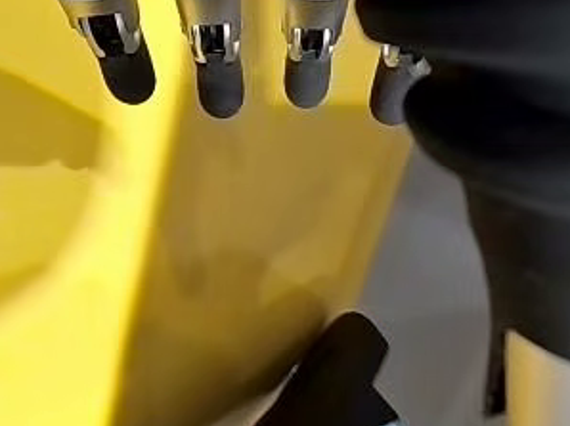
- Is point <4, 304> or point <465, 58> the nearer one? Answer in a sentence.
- Of point <4, 304> and point <465, 58>, the one in front from the camera's view is point <465, 58>.
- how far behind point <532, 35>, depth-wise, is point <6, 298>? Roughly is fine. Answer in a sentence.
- Taking point <532, 35> as the reference, point <6, 298> is farther away by 182 millimetres.
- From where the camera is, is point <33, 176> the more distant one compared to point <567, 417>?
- Yep.
